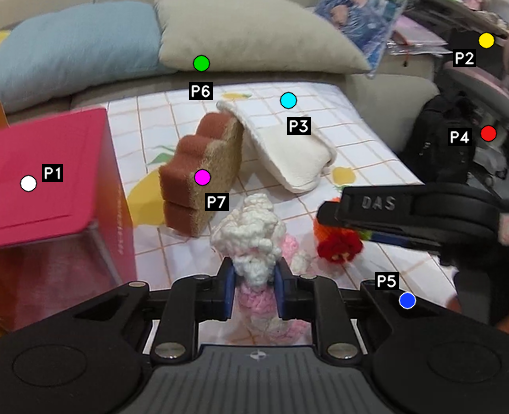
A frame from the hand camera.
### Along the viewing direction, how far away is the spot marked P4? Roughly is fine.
121 centimetres

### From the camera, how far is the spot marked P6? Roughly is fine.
46 centimetres

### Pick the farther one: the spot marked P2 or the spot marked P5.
the spot marked P2

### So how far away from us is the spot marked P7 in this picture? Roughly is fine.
21 centimetres

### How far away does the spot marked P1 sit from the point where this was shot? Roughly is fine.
12 centimetres

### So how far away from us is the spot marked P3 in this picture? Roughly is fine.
46 centimetres

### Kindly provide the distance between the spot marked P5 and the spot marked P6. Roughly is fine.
49 centimetres

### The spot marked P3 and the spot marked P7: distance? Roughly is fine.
31 centimetres

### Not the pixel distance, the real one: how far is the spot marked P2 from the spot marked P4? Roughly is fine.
63 centimetres

